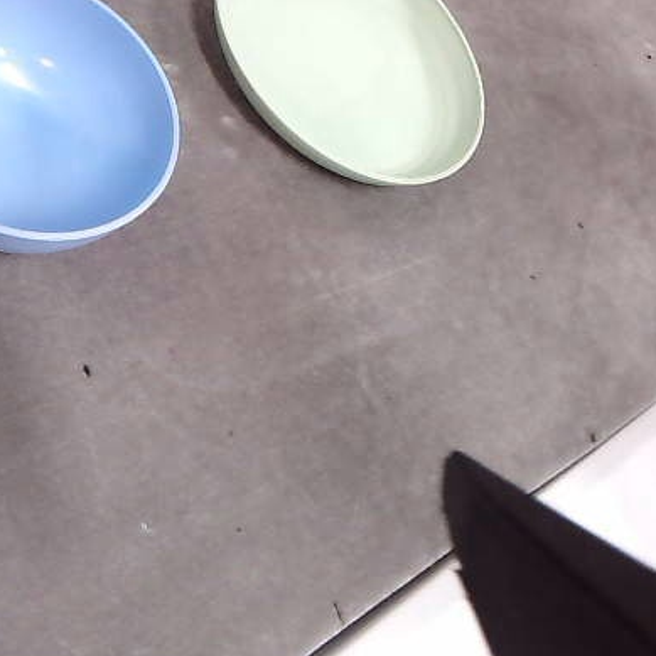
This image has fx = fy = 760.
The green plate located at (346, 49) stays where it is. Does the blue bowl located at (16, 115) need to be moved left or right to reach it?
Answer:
Right
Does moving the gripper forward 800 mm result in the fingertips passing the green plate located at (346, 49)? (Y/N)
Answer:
Y
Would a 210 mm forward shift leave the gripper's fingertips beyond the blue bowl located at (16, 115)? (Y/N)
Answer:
N
